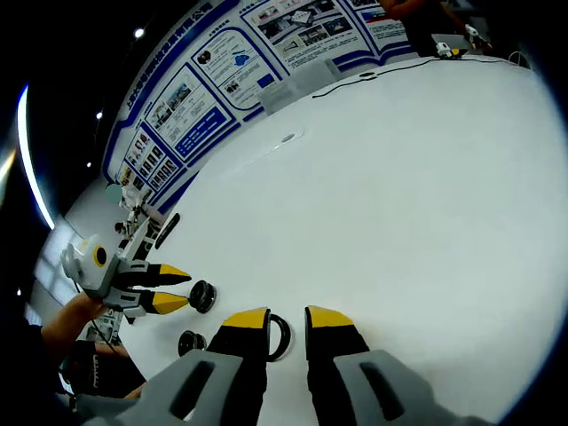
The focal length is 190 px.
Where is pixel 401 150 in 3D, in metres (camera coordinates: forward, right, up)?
(0.201, 0.148, 0.091)

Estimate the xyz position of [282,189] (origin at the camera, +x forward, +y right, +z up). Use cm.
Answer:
(30.1, -0.8, 5.0)

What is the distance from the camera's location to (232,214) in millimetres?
350

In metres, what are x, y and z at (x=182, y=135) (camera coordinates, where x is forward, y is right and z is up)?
(2.051, -1.411, 1.140)

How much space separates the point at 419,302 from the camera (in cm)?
9.8

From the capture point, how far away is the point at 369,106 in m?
0.34

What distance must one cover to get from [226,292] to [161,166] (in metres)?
3.06

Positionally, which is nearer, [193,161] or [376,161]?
[376,161]

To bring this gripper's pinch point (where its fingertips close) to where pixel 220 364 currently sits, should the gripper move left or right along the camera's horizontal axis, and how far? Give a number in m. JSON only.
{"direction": "left", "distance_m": 0.027}

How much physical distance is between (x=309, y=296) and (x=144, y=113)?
3.02m

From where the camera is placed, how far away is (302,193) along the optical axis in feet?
0.86

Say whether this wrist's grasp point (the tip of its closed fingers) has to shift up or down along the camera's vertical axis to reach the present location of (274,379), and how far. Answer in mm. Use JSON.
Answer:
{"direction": "down", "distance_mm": 69}

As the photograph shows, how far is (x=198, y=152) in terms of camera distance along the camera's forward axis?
2250 millimetres

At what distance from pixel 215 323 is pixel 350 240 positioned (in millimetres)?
181

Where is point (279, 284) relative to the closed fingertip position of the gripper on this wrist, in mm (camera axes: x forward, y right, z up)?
(56, -13, -3)

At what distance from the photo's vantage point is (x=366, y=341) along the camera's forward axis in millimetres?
103

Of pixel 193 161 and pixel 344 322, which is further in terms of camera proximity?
pixel 193 161

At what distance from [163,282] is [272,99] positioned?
3.285 ft

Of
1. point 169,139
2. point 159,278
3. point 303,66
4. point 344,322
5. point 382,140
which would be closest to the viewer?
point 344,322

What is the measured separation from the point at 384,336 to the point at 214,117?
7.949 ft

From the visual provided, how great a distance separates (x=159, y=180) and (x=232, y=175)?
2945 mm

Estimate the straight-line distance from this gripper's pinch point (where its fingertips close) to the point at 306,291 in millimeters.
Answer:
36

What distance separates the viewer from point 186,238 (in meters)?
0.43

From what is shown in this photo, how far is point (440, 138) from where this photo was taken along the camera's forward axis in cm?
16.9

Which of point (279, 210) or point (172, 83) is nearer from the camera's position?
point (279, 210)

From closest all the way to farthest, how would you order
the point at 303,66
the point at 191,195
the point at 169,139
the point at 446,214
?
the point at 446,214 < the point at 191,195 < the point at 303,66 < the point at 169,139

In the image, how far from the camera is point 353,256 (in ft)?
0.51
